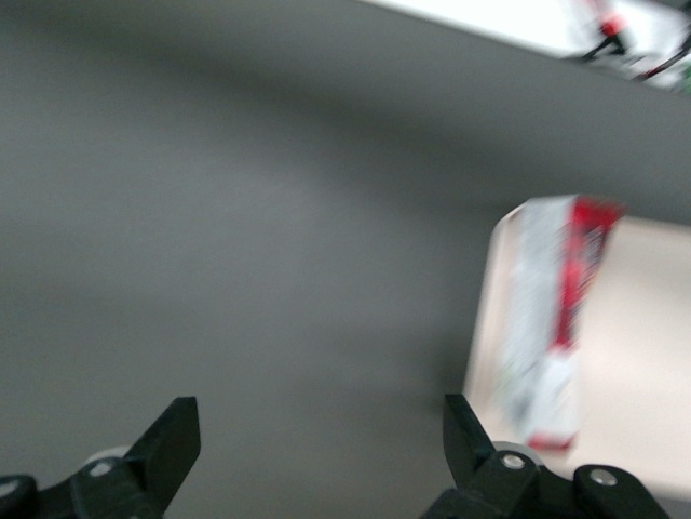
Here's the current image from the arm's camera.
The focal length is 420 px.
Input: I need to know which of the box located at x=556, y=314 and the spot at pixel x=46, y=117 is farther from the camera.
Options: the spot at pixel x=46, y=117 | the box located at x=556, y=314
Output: the spot at pixel x=46, y=117
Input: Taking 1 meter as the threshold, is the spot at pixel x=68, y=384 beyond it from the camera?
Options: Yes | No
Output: No
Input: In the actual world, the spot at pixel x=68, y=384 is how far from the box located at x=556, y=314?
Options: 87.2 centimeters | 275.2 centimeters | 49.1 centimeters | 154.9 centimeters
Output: 49.1 centimeters
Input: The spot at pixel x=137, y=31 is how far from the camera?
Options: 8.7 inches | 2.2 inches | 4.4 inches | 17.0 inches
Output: 17.0 inches
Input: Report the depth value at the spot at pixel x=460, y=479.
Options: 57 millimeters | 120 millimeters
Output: 120 millimeters
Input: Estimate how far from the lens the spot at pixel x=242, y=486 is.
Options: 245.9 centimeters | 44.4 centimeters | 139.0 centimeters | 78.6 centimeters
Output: 44.4 centimeters
